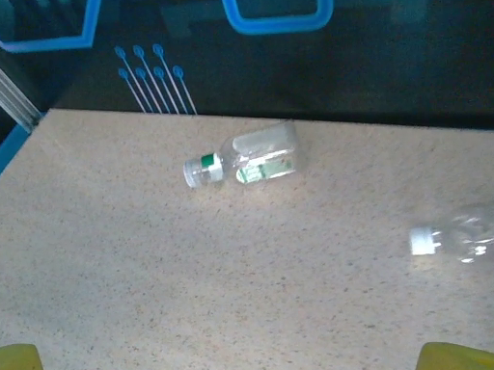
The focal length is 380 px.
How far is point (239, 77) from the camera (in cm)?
55.5
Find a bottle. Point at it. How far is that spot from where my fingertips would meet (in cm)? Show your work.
Where the fingertips would meet: at (227, 362), depth: about 9.3 cm
Bottle: at (262, 155), depth: about 49.6 cm
Forward = object depth - fingertip depth = 49.6 - 9.3 = 40.3 cm
Right of the fingertips: about 5.2 cm
Down from the fingertips: about -12.3 cm
Distance = sqrt(forward^2 + right^2 + down^2) = sqrt(40.3^2 + 5.2^2 + (-12.3)^2) = 42.5 cm
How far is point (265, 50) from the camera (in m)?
0.501
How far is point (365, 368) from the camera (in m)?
0.373
